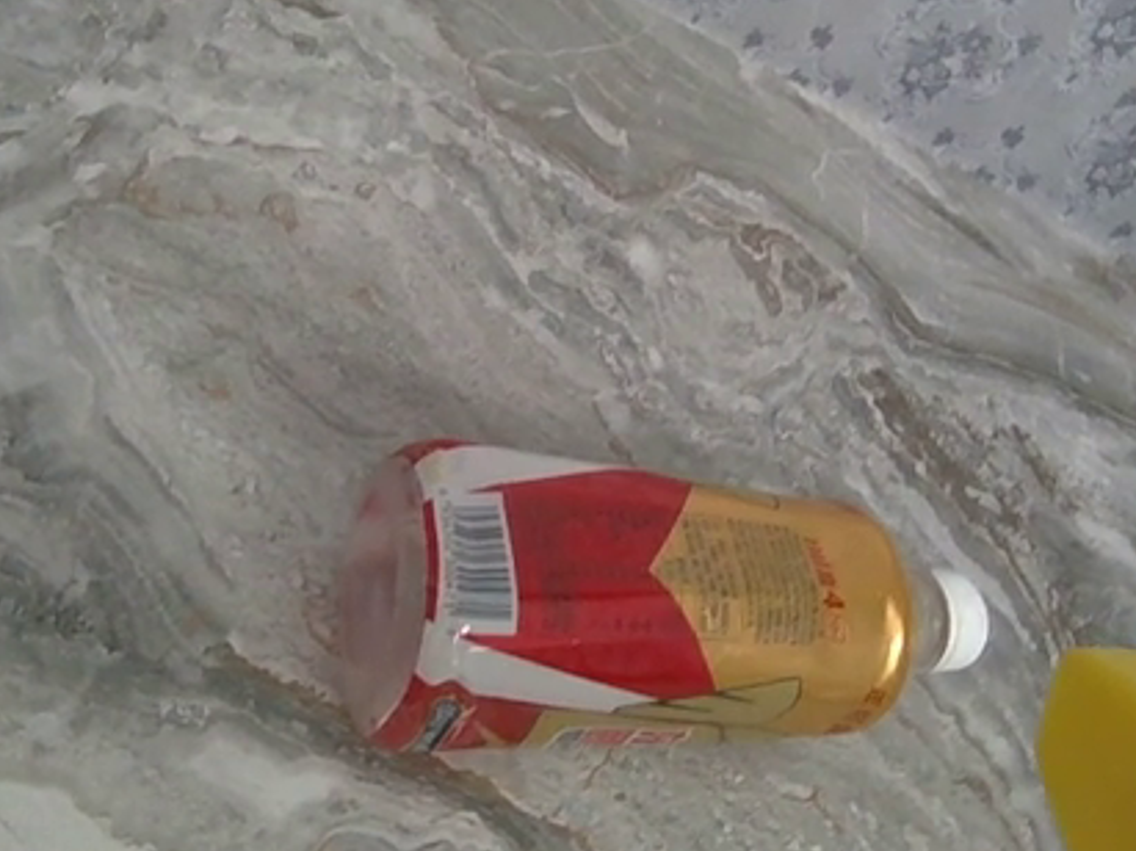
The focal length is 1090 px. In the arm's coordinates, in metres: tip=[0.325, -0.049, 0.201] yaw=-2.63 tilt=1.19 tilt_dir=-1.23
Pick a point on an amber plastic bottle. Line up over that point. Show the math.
Amber plastic bottle: pixel (637, 600)
Where the gripper would land: below the image
Gap right in the image ≈ 0.084 m
Gap up in the image ≈ 0.077 m
Image right, in the arm's axes = (cos(yaw), sin(yaw)) = (cos(-2.63), sin(-2.63)) = (-0.872, -0.490)
Image up, in the arm's axes = (-sin(yaw), cos(yaw)) = (0.490, -0.872)
Move = gap right · image right + gap up · image up = 0.084 · (-0.872, -0.490) + 0.077 · (0.490, -0.872) = (-0.036, -0.108) m
Target = tip + move = (0.325, -0.049) + (-0.036, -0.108) = (0.289, -0.157) m
Length of the move = √((-0.036)² + (-0.108)²) = 0.114 m
Lined up already (within 0.02 m)? 0.114 ≥ 0.02, so no
